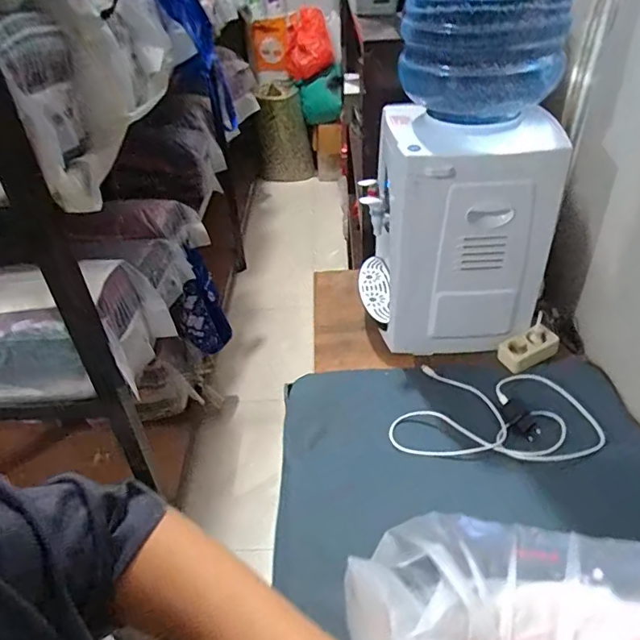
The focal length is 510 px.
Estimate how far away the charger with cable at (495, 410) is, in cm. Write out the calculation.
Opposite edges: (390, 425), (606, 441)
Actual size: about 37.2 cm
Size in pixels = sqrt((606 - 390)^2 + (441 - 425)^2) = 217 px
Depth = focal length * actual size / size in pixels = 510 * 37.2 / 217 = 87.4 cm
